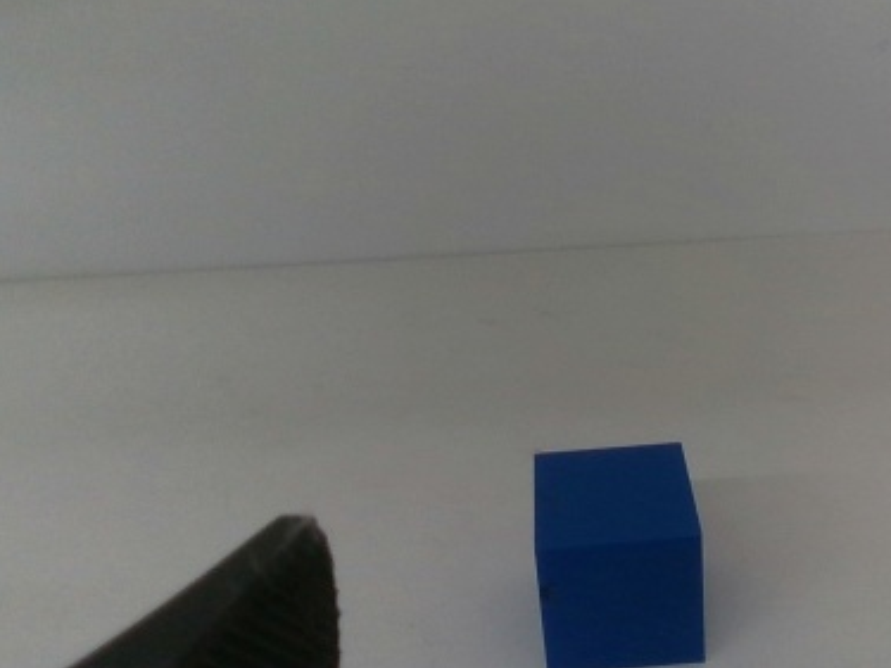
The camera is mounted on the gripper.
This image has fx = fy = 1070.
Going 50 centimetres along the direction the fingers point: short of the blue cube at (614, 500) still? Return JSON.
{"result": false}

